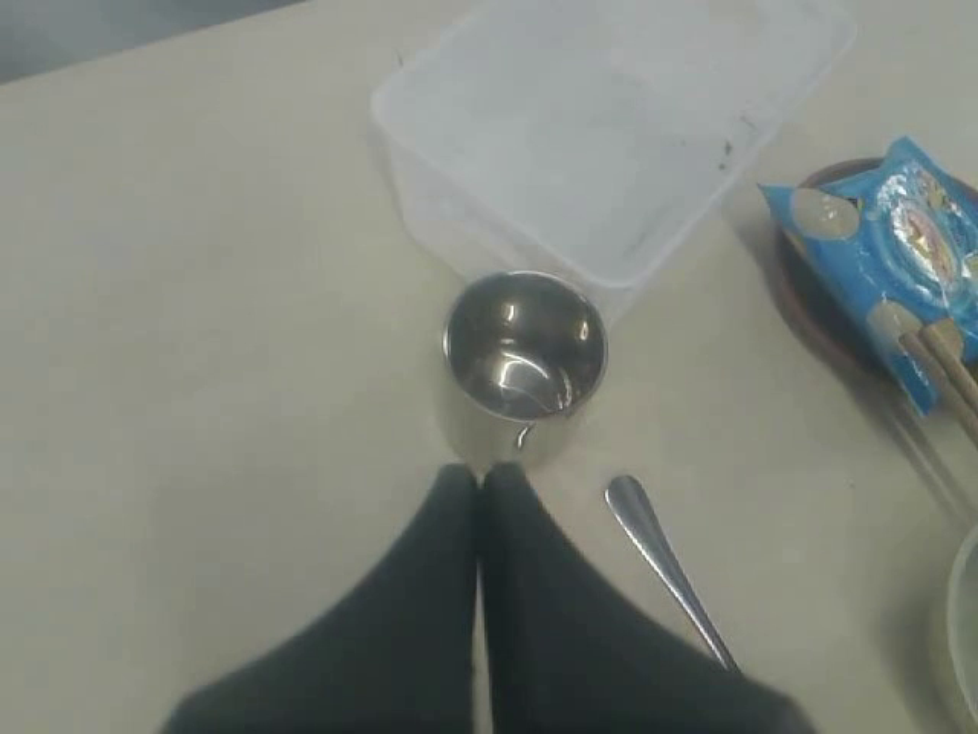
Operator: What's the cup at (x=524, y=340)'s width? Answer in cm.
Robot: 6.1
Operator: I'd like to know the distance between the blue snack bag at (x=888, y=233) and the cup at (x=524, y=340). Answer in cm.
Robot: 19.0
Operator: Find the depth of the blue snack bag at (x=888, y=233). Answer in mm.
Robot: 369
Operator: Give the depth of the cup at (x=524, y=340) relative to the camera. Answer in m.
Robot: 0.331
